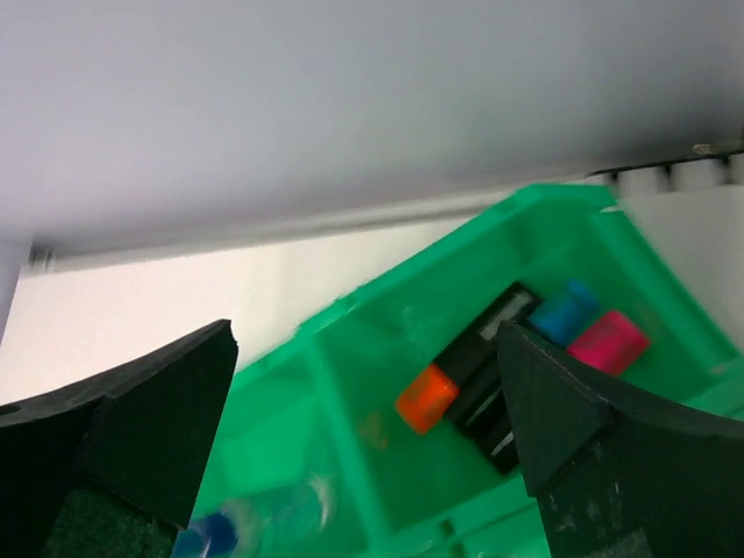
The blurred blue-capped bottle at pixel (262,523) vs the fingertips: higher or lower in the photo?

lower

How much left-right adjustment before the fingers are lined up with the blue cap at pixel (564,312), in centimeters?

10.5 cm right

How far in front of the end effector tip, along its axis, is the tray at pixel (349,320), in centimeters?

5.5 cm

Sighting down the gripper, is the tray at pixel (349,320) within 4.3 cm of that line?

no

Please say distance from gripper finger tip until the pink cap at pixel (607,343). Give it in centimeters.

14.7 cm

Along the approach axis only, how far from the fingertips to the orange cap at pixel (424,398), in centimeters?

3.2 cm

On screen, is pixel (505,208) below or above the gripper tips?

above

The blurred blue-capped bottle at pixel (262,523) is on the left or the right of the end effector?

left

